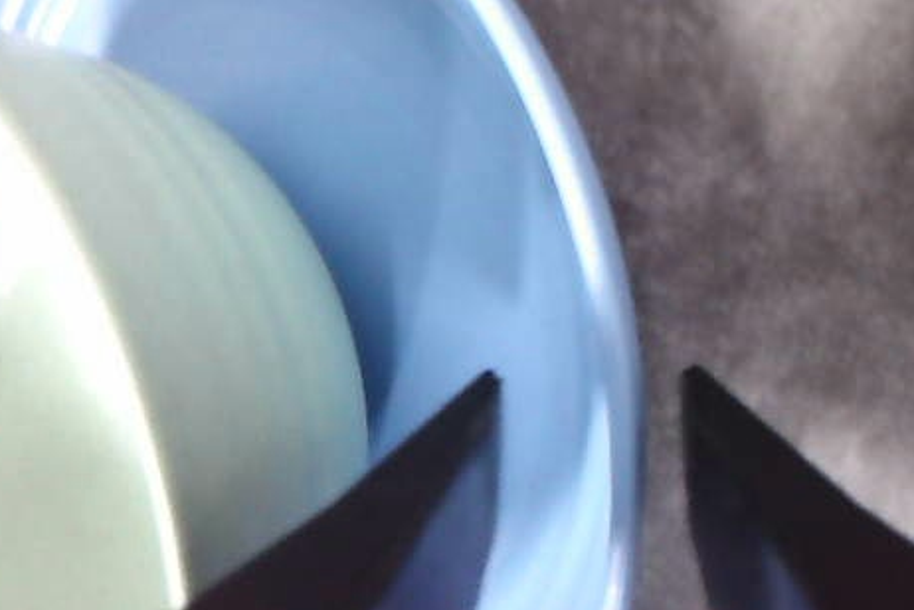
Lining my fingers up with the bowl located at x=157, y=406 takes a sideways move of five centimetres left.
